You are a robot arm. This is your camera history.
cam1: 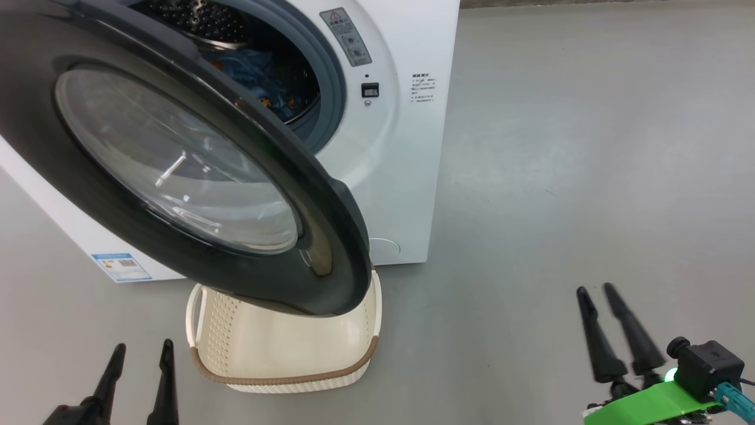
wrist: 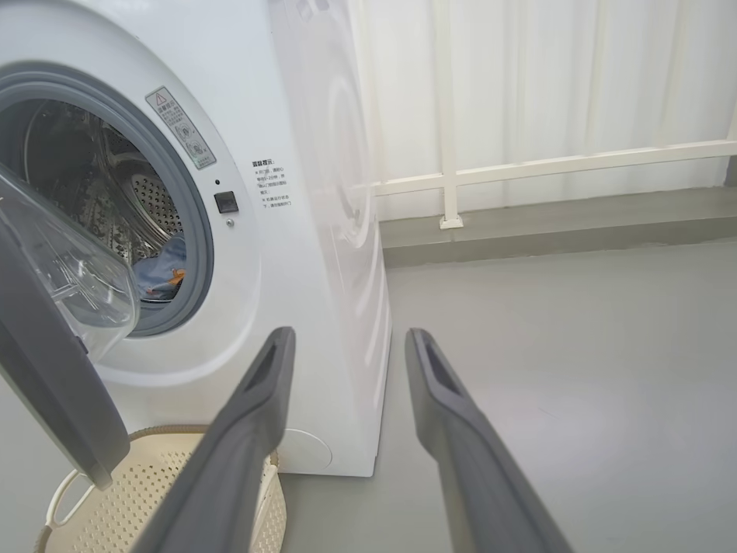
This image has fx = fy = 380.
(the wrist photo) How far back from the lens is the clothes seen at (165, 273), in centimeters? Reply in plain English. Roughly 57.0cm from the viewpoint.
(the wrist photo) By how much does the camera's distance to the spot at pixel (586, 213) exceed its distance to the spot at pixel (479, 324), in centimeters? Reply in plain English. Roughly 30.8cm.
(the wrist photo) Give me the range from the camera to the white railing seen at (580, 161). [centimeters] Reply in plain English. Around 120.8cm.
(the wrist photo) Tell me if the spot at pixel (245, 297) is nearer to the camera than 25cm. No
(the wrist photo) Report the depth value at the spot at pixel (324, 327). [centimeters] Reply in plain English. Depth: 43.9cm.
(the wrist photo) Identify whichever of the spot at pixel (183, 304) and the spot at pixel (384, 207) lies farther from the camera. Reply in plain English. The farther one is the spot at pixel (384, 207).
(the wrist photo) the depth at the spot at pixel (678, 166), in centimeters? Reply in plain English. The spot at pixel (678, 166) sits about 128.1cm away.
